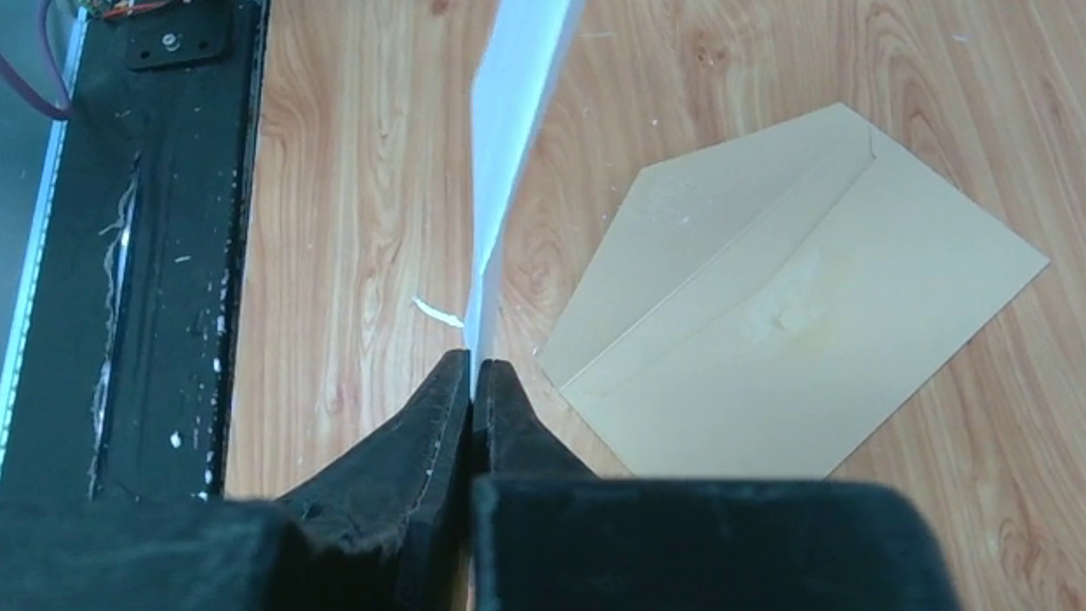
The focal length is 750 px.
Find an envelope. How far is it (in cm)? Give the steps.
Pixel: (799, 275)
Edges: (649, 167), (889, 417)
Apparent size = √((889 − 649)² + (417 − 167)²) = 347 px
Physical size ≈ 16.8 cm
Depth = focal length × physical size / apparent size = 750 × 16.8 / 347 = 36.3 cm
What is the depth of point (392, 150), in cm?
43.6
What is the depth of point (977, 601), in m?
0.308
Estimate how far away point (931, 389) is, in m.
0.342
